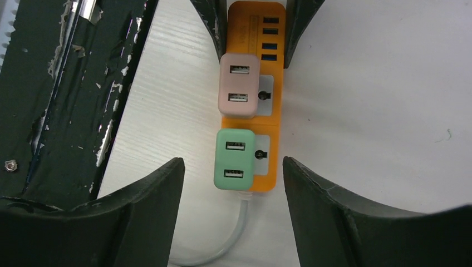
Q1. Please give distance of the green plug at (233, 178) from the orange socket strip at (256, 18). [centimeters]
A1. Roughly 13.3 cm

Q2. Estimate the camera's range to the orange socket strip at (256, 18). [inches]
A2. Roughly 7.8 in

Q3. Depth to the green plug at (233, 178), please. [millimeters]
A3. Roughly 157 mm

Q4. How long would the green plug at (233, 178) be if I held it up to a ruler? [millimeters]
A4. Roughly 40 mm

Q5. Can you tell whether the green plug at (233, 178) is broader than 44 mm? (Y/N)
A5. N

